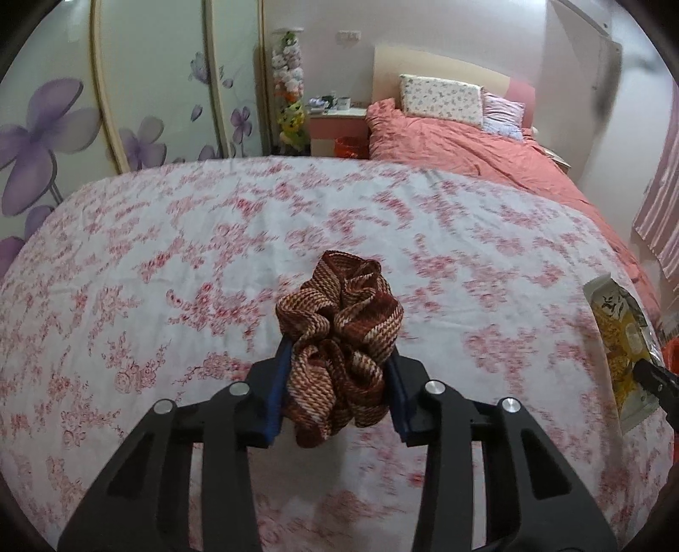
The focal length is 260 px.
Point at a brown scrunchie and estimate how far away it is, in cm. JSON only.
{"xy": [343, 321], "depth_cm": 10.3}
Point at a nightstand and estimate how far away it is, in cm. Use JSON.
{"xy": [331, 125], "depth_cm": 168.8}
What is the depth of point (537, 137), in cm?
164.0
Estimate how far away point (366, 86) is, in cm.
169.2
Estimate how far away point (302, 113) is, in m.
1.726
